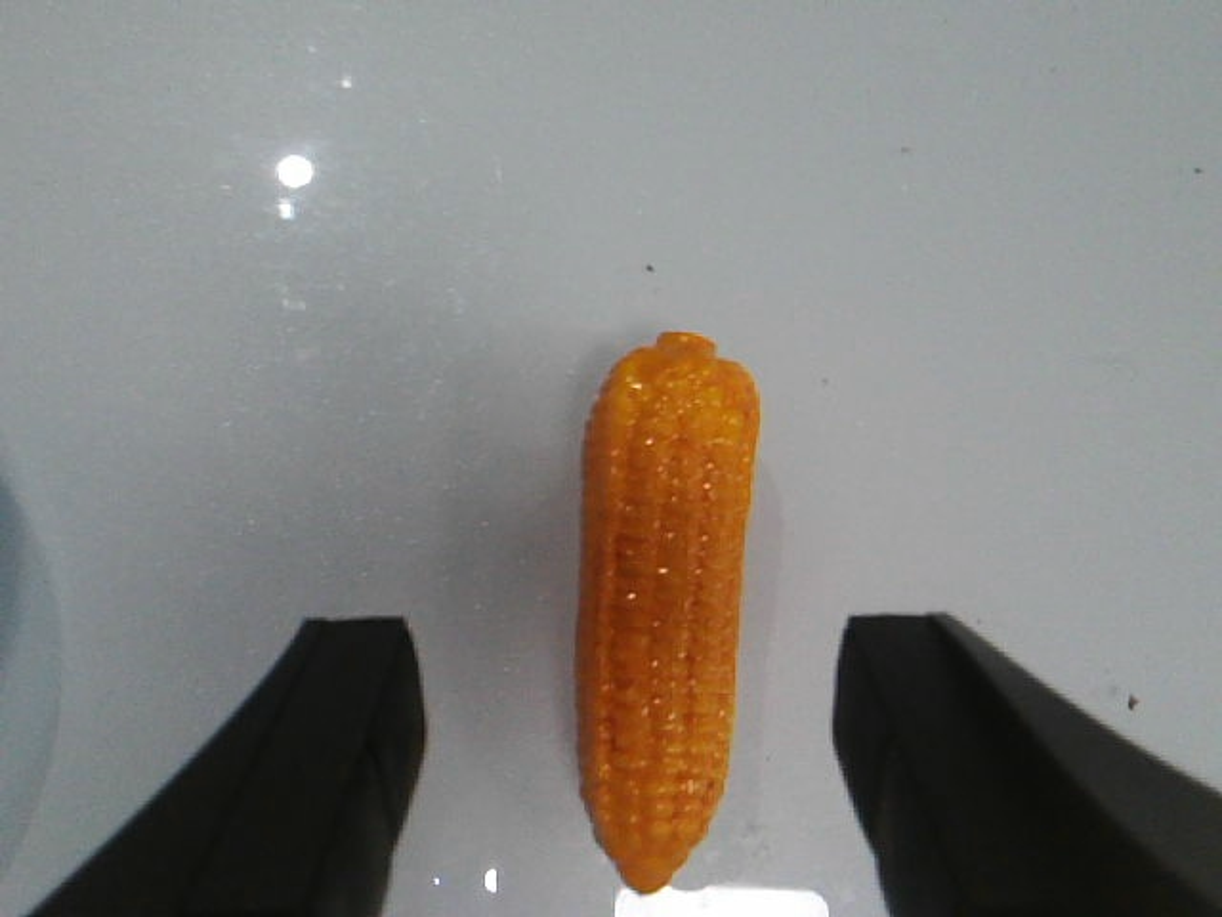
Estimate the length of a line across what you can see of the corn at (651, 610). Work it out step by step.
Physical size ≈ 4.0 cm
Edge pixels: (580, 605), (738, 618)
Apparent size = √((738 − 580)² + (618 − 605)²) = 159 px
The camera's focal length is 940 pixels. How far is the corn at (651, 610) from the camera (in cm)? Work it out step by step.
Depth = focal length × physical size / apparent size = 940 × 4.0 / 159 = 23.6 cm
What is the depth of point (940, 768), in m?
0.085
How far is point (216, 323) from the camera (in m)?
0.279
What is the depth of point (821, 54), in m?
0.316
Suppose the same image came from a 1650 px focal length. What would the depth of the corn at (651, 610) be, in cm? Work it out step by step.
Depth = focal length × physical size / apparent size = 1650 × 4.0 / 159 = 41.5 cm
